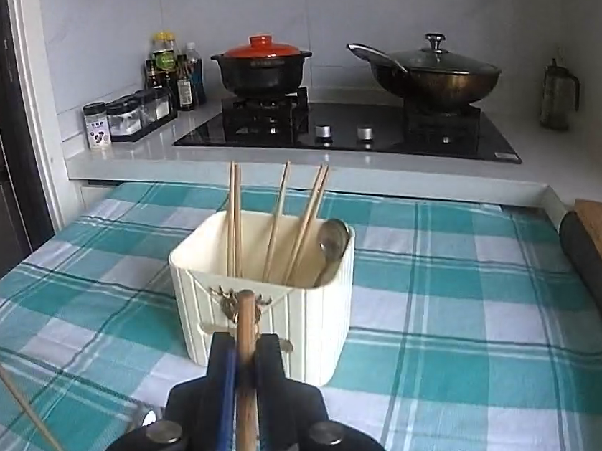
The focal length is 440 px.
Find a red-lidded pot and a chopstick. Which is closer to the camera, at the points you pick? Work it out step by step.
Red-lidded pot: pixel (264, 67), depth ≈ 100.1 cm
Chopstick: pixel (295, 251), depth ≈ 47.1 cm
Comparison: 47.1 < 100.1
Answer: chopstick
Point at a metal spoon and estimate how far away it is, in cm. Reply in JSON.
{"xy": [331, 234], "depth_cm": 45.3}
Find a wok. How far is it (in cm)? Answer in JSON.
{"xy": [431, 76], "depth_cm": 82.2}
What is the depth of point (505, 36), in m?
1.033
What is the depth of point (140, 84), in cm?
127.5
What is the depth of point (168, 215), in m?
0.807
